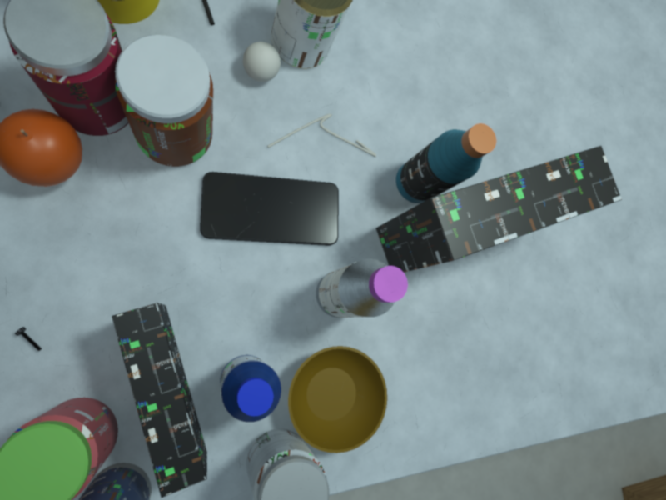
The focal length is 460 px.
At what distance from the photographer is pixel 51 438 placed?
0.345 metres

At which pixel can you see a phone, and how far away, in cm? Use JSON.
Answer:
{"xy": [269, 209], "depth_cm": 51.9}

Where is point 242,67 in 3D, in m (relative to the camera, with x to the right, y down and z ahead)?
(-0.107, -0.216, 0.544)

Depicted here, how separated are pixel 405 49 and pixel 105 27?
373mm

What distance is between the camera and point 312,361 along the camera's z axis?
0.493 metres

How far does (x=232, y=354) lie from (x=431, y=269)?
0.258 metres

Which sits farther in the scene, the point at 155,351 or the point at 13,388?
the point at 13,388

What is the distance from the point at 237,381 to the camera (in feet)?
1.327

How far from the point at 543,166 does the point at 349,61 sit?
275 millimetres

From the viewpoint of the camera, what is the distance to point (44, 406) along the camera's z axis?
44.3 centimetres

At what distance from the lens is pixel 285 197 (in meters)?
0.526

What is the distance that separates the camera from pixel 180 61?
0.395m

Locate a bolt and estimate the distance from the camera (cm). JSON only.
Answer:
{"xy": [27, 337], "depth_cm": 44.2}

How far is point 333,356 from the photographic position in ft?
1.658

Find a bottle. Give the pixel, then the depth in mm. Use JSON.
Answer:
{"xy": [249, 388], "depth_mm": 387}

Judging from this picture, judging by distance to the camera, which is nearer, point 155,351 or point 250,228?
point 155,351

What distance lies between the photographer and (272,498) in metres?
0.382

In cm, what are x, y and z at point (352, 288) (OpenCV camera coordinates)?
(1.7, 3.5, 41.0)

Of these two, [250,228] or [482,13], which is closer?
[250,228]

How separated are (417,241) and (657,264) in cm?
43.1
